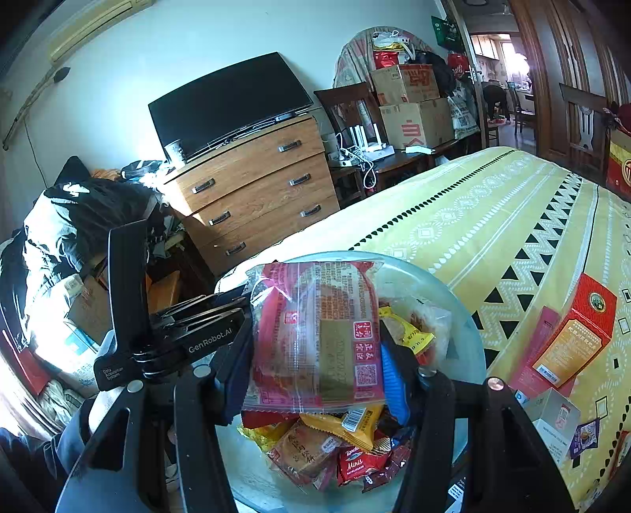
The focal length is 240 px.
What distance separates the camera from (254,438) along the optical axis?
8.55 inches

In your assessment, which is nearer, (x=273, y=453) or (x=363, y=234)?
(x=273, y=453)

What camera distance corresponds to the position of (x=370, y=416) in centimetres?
17.8

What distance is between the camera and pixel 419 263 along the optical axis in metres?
0.451

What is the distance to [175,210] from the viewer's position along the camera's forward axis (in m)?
0.963

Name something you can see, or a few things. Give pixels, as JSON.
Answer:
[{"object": "clear red-printed cake packet", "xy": [316, 332]}]

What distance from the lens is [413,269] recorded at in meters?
0.298

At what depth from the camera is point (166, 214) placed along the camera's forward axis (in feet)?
3.215

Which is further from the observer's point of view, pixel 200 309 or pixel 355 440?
pixel 200 309

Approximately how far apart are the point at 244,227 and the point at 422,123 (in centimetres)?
119.3

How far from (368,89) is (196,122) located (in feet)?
3.772

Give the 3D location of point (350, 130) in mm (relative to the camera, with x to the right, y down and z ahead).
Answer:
(226, -829, 1347)

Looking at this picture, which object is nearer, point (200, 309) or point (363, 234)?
point (200, 309)

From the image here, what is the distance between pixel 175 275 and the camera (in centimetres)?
87.8

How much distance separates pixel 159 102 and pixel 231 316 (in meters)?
1.435

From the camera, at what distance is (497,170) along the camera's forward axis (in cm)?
64.8

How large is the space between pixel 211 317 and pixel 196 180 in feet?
3.137

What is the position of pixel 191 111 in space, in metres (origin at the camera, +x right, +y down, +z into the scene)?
(-0.641, -0.791, 0.965)
